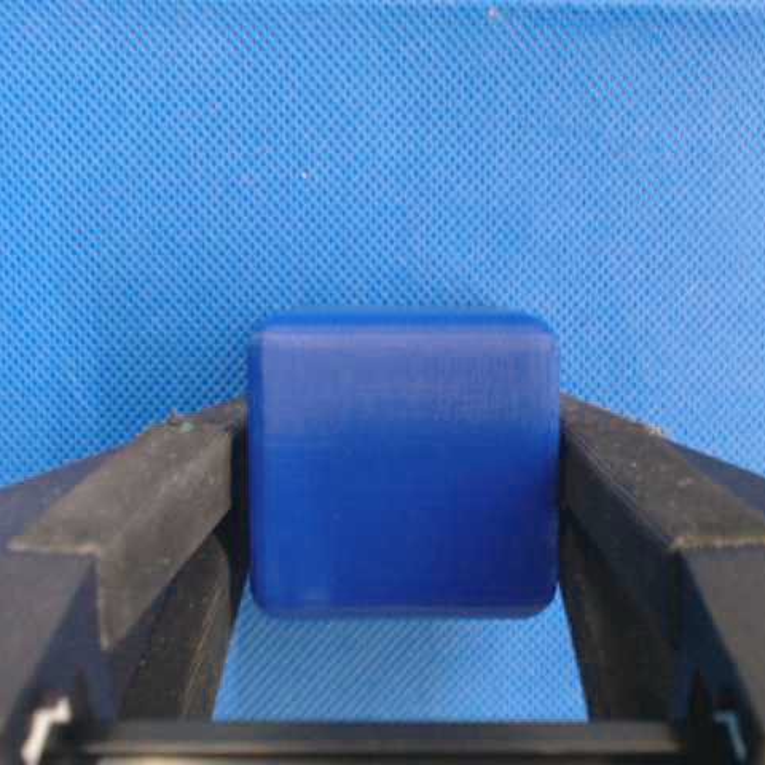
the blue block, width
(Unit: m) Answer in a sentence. I'd estimate 0.038 m.
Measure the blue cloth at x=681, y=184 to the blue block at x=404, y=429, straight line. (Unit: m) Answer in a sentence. My estimate is 0.052 m.
